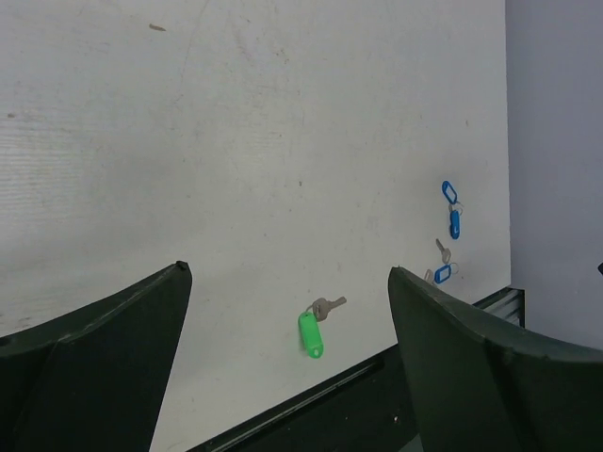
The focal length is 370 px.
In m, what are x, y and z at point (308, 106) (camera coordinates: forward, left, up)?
(0.391, -0.010, 0.131)

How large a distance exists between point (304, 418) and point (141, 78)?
1.188 ft

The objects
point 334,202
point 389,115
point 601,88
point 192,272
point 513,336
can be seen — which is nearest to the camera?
point 513,336

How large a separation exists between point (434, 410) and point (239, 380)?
0.906 ft

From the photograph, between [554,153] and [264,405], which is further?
[554,153]

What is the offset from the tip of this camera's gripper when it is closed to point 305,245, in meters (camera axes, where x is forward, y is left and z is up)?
(0.243, -0.012, 0.001)

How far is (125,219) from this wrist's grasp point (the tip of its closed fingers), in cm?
17.9

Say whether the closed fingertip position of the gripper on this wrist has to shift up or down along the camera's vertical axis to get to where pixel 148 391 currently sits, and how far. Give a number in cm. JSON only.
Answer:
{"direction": "down", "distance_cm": 3.2}

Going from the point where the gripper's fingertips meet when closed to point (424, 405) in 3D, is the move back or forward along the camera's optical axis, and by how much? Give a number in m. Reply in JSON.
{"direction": "back", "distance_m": 0.043}

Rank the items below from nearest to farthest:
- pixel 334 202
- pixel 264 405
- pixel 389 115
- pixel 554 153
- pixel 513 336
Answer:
pixel 513 336
pixel 264 405
pixel 334 202
pixel 389 115
pixel 554 153

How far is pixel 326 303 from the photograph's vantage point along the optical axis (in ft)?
1.353

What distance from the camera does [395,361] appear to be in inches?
19.91

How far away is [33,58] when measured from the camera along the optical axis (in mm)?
237

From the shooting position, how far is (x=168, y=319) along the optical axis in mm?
127

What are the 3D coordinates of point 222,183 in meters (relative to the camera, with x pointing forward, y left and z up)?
(0.328, 0.068, 0.042)

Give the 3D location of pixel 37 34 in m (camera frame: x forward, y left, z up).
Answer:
(0.238, 0.170, 0.127)

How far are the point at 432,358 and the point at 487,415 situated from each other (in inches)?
1.14

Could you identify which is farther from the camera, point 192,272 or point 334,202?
point 334,202

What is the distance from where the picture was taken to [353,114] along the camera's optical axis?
1.436ft

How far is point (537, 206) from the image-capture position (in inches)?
30.03

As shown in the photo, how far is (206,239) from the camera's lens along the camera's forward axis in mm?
318

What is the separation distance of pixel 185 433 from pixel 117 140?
0.243 m

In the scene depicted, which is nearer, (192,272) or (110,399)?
(110,399)

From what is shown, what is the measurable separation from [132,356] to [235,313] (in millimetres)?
240

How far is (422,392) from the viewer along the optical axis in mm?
108

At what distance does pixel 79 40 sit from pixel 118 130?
63mm

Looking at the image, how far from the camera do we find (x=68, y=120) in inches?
9.83
